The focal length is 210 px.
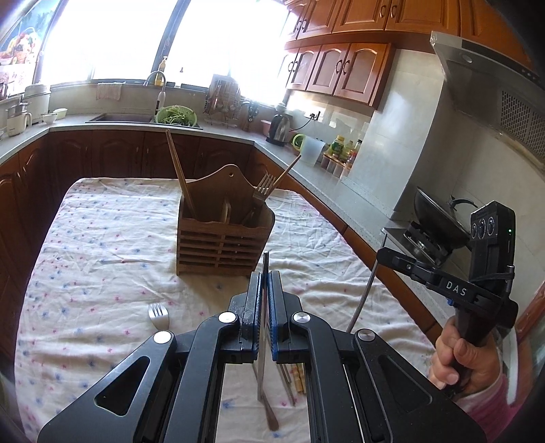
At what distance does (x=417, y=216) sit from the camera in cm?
65.2

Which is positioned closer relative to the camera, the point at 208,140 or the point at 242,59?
the point at 208,140

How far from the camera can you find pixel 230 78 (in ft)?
4.480

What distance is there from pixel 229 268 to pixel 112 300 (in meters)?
0.208

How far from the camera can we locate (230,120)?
61.20 inches

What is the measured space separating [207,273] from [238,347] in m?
0.304

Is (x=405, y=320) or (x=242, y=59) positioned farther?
(x=242, y=59)

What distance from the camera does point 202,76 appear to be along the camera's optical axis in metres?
1.489

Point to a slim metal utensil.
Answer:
(264, 269)

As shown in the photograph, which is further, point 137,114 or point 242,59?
point 242,59

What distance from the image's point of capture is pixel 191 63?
54.50 inches

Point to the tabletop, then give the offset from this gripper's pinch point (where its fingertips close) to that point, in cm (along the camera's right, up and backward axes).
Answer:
(102,239), offset (-31.7, 0.4, -19.9)

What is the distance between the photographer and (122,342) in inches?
7.88

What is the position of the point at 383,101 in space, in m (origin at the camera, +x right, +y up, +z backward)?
(0.622, 0.628, -0.816)

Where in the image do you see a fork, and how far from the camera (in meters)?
[264, 186], 0.360 meters

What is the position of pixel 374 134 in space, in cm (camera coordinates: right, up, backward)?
(57.4, 45.6, -89.1)

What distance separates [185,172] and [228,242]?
1119 millimetres

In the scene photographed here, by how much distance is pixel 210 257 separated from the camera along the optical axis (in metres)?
0.339

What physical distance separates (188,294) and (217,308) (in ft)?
0.172

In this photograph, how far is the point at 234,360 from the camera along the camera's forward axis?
67 millimetres
